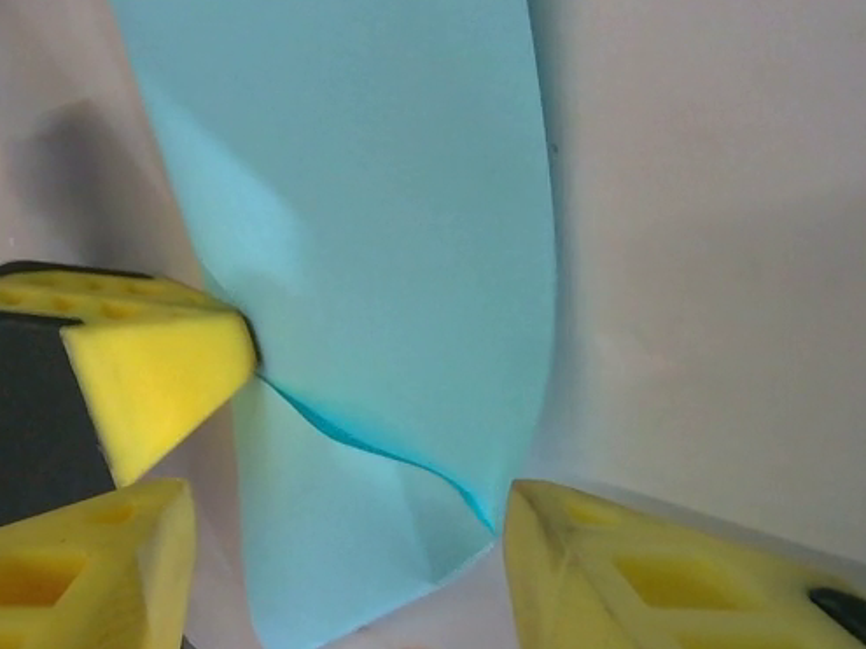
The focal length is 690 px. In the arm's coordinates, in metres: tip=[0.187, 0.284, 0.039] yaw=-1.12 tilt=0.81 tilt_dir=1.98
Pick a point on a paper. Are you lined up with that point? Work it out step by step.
Paper: at (319, 4)
Where the gripper would land if lowered straight down: (480, 422)
Offset right in the picture ~ -0.036 m
Offset up in the picture ~ 0.062 m
Picture right, in the arm's axes = (cos(yaw), sin(yaw)) = (cos(-1.12), sin(-1.12)) = (0.436, -0.900)
Picture up, in the arm's axes = (-sin(yaw), cos(yaw)) = (0.900, 0.436)
Move = offset right * picture right + offset up * picture up = -0.036 * (0.436, -0.900) + 0.062 * (0.900, 0.436) = (0.040, 0.059) m
New position = tip + move = (0.187, 0.284) + (0.040, 0.059) = (0.227, 0.343) m
Length of the move = sqrt(0.040**2 + 0.059**2) = 0.071 m
Lined up (within 0.02 m)? 0.071 >= 0.02, so no
